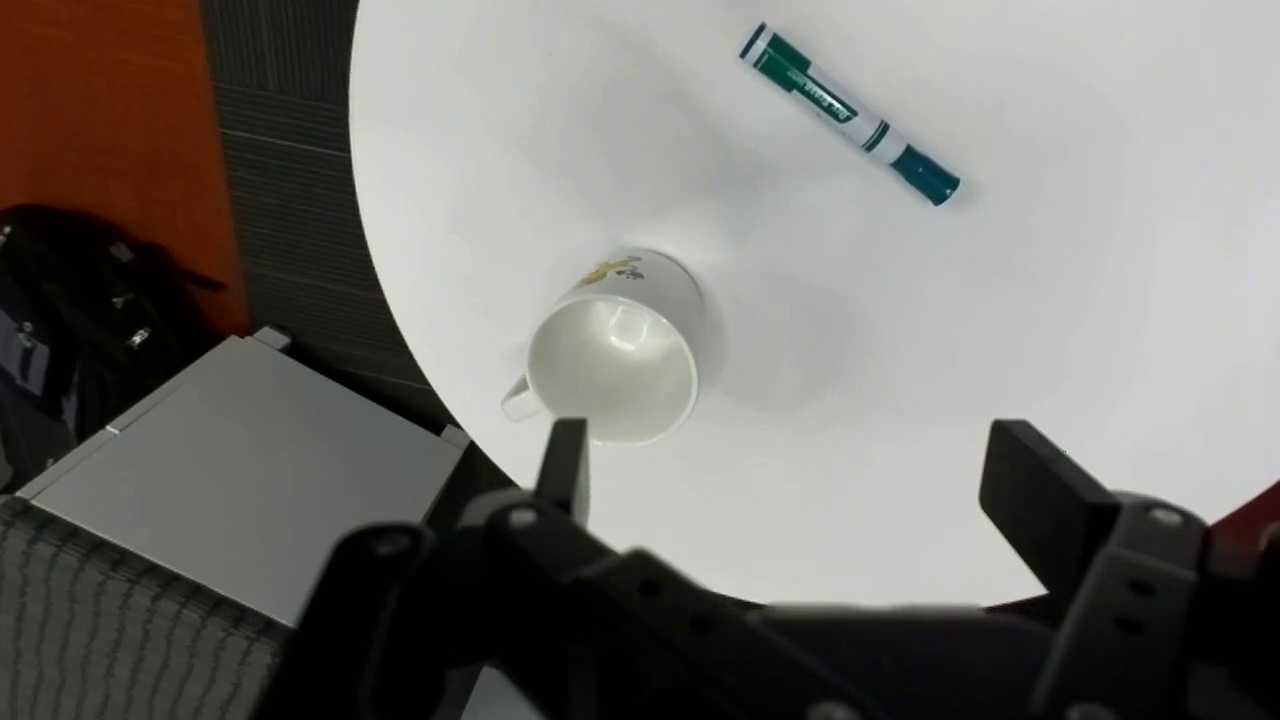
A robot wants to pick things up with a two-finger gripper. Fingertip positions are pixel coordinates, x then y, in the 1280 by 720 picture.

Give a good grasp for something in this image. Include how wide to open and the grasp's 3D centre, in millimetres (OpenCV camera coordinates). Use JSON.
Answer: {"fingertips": [[666, 333], [713, 315]], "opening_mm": 29, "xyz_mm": [24, -21, 403]}

